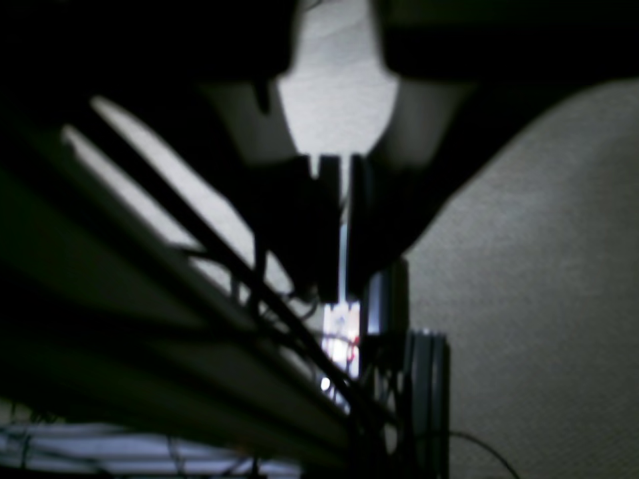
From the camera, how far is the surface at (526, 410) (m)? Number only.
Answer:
0.485
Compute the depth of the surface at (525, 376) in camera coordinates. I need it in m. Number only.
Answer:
0.508
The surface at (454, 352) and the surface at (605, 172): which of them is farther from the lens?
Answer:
surface at (605, 172)
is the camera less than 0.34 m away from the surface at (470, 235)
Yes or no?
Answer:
No.
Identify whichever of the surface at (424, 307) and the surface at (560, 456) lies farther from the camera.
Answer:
surface at (424, 307)
